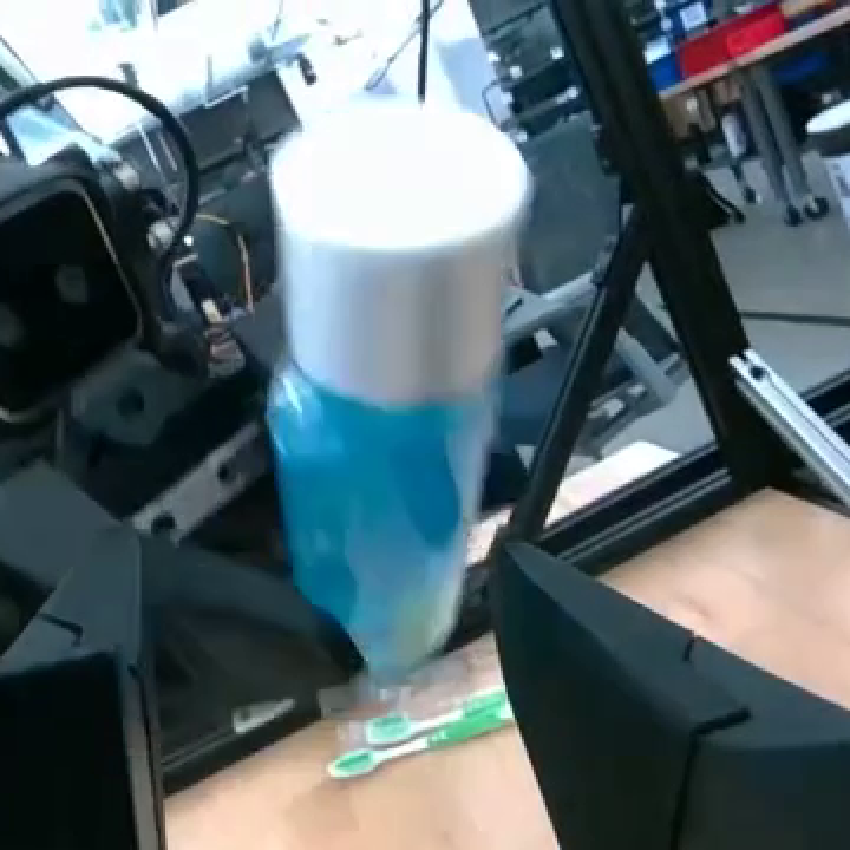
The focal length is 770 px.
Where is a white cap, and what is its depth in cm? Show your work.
Pixel: (402, 180)
Opposite edges: (279, 252), (515, 252)
Apparent size = 515 - 279 = 236 px
True size ≈ 2.3 cm
Distance from the camera = focal length * true size / apparent size = 770 * 2.3 / 236 = 7.5 cm
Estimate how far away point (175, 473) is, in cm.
17.9
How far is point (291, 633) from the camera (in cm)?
11.0
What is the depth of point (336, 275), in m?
0.074
